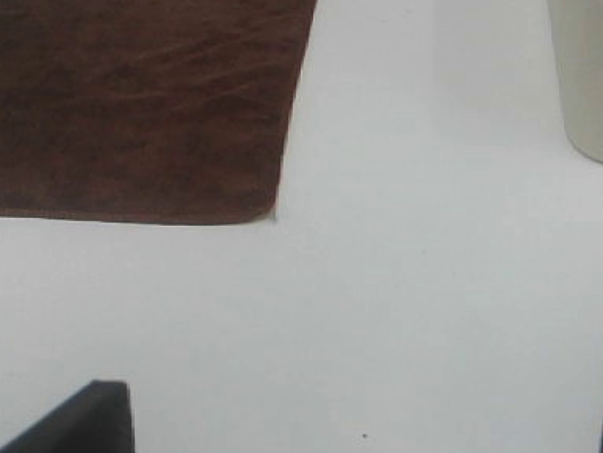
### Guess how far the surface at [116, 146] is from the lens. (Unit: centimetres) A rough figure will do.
50 cm.

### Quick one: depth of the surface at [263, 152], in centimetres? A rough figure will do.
49 cm.

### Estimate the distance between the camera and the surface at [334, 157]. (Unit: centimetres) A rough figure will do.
49 cm.

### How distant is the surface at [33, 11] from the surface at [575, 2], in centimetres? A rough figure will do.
38 cm.

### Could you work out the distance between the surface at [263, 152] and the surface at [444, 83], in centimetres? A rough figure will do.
13 cm.

